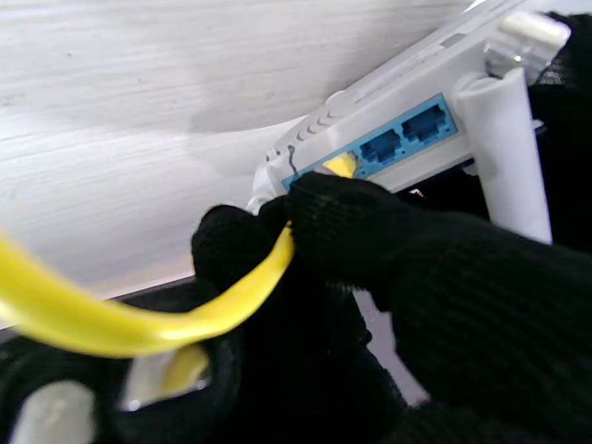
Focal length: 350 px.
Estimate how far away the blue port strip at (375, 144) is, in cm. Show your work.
Real span ~ 1.4 cm
Edge pixels: (369, 132), (386, 167)
Span in pixels = sqrt((386 - 369)**2 + (167 - 132)**2) = 39 px
Distance from the camera = focal length * real span / span in pixels = 350 * 1.4 / 39 = 12.6 cm
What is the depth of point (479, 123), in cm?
9.9
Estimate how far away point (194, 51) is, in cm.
14.6
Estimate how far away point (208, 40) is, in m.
0.145
